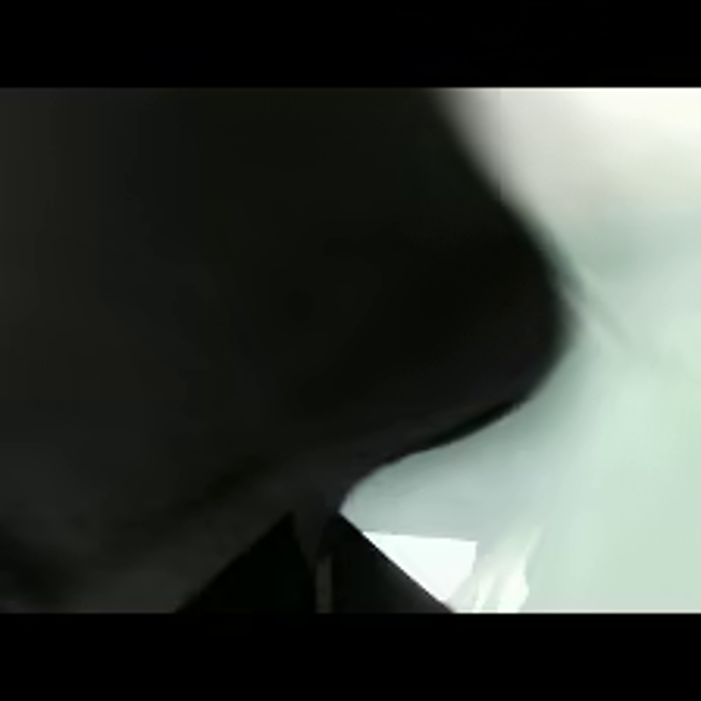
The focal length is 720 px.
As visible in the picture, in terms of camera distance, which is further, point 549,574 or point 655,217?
point 549,574

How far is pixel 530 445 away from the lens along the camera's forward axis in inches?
8.71

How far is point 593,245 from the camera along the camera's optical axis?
7.21 inches

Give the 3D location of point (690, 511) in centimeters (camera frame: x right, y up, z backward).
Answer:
(10.6, -3.4, -19.9)

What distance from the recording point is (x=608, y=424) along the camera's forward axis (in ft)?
0.66

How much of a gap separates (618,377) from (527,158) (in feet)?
0.21

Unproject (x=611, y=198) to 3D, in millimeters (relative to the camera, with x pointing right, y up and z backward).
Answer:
(75, 47, -175)

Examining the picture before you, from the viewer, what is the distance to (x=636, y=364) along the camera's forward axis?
0.19 m

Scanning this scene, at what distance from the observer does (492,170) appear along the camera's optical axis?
191 millimetres

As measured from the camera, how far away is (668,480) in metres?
0.20

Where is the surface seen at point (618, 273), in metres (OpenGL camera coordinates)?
(0.080, 0.029, -0.182)

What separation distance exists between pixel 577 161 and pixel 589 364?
0.06 metres

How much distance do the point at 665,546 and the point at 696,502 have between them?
2.0 centimetres

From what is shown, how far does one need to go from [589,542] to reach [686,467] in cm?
4.4

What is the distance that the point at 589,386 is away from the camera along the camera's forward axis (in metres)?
0.20

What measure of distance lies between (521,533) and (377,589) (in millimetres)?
114

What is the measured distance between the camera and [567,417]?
0.21 m

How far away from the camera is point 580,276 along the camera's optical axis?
0.619 ft

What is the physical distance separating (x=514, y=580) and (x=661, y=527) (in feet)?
0.19
